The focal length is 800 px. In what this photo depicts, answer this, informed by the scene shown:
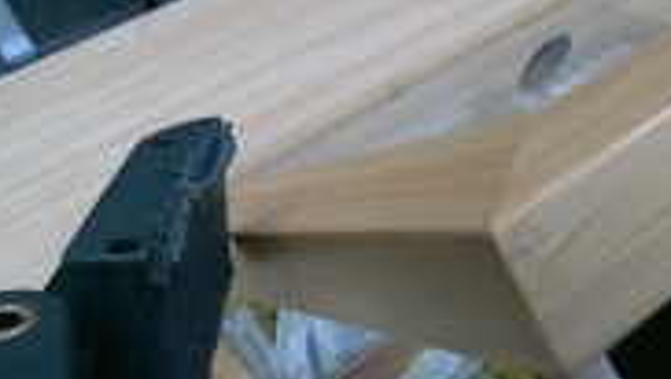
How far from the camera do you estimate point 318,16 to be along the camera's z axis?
0.496 meters

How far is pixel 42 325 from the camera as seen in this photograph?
0.245 feet

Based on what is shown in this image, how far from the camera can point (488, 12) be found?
0.476m

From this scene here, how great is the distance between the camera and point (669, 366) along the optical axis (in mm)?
89

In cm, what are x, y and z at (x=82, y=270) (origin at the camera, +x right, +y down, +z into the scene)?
(-2.5, 0.8, 8.1)

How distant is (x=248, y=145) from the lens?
414mm

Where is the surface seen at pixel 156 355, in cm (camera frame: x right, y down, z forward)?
(-1.8, 1.7, 8.2)

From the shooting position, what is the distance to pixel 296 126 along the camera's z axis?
0.421 meters

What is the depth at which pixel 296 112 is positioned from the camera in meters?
0.430

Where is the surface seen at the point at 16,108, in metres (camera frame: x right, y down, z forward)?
(-0.182, -0.046, 0.462)

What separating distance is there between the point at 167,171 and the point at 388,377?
0.471ft

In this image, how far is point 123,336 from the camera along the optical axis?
8.2cm

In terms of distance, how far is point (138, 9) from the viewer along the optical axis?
185.2 centimetres
